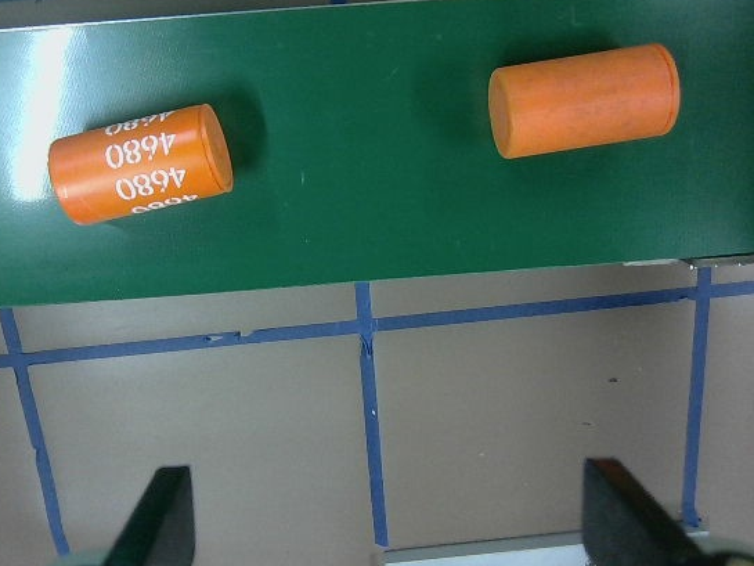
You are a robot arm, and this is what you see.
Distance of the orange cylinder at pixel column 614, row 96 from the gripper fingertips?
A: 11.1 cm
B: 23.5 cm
B
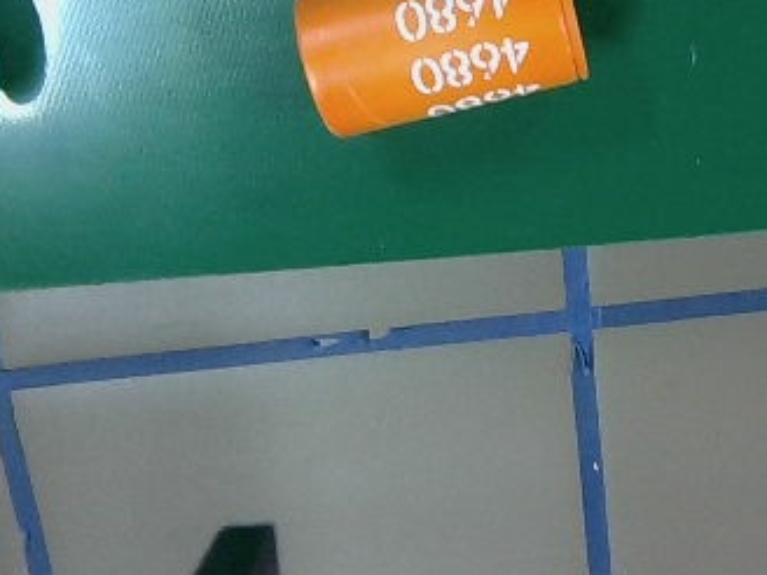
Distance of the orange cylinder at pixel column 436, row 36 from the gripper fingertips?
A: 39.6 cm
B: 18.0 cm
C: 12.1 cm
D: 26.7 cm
B
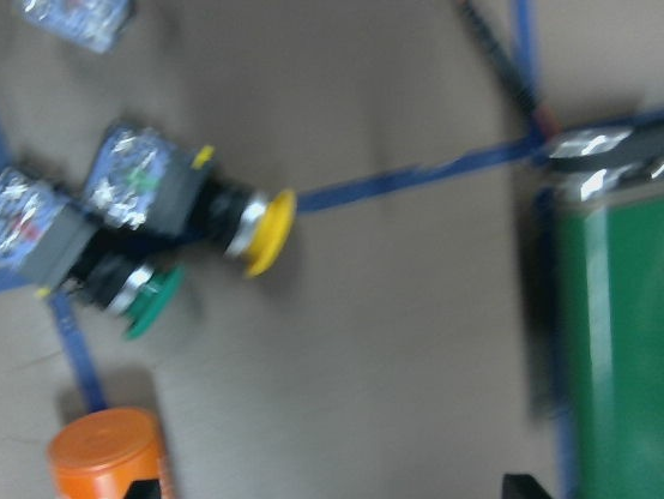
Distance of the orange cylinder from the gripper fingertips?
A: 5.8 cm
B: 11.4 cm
B
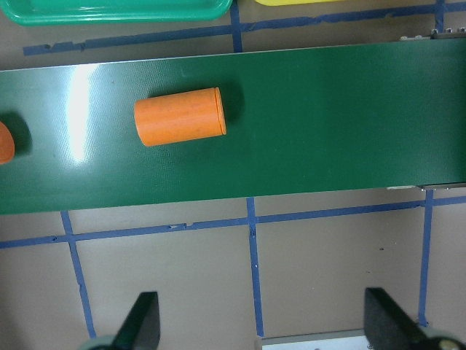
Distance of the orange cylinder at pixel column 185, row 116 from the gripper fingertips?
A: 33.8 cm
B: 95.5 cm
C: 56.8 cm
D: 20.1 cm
D
